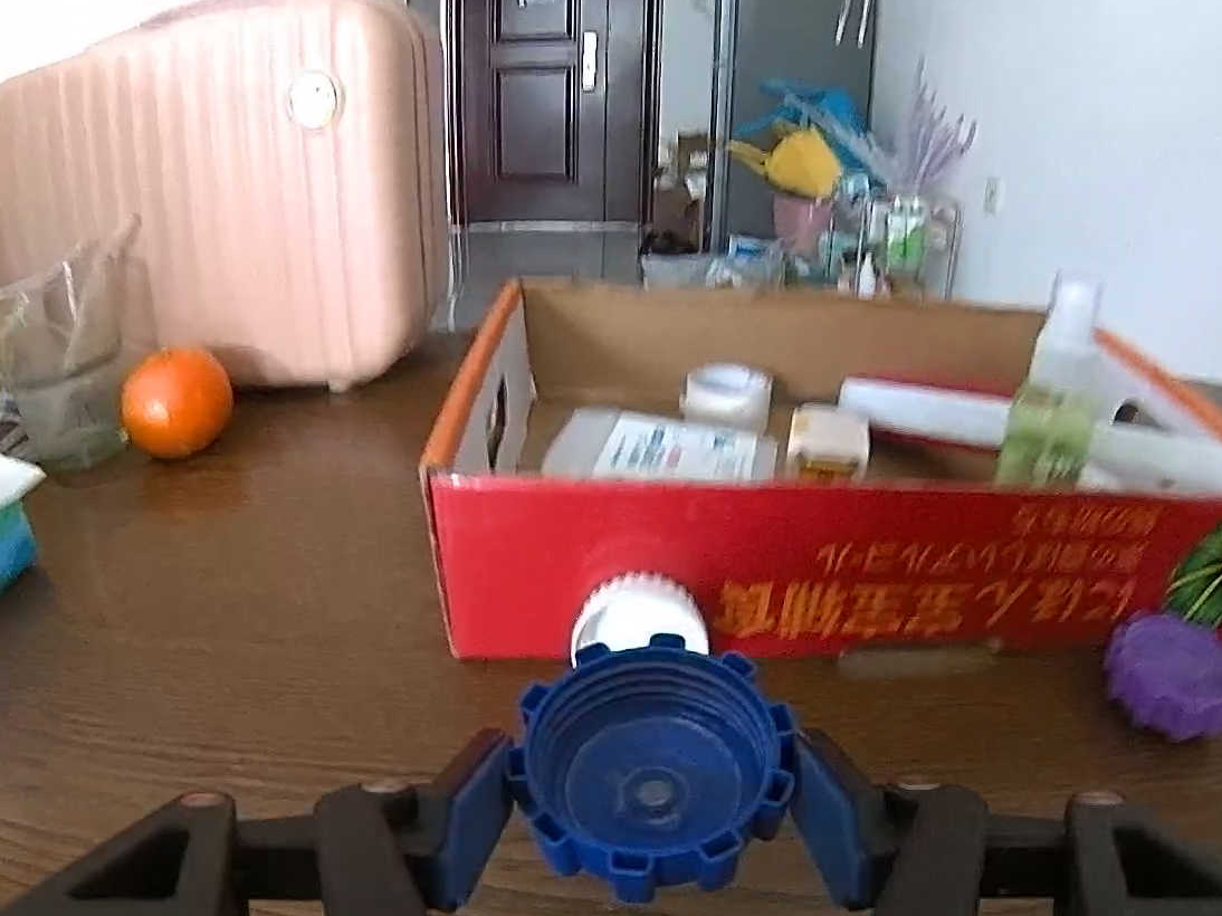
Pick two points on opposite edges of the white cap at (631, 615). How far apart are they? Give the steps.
True size: about 3.7 cm
Opposite edges: (576, 619), (699, 611)
Apparent size = sqrt((699 - 576)^2 + (619 - 611)^2) = 123 px
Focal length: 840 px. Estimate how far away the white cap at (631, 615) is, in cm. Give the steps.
Depth = focal length * true size / apparent size = 840 * 3.7 / 123 = 25.3 cm
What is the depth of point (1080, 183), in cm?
129.9
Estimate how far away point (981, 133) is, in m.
1.737
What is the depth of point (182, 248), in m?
0.410
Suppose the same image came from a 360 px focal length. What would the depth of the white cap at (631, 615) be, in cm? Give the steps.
Depth = focal length * true size / apparent size = 360 * 3.7 / 123 = 10.8 cm
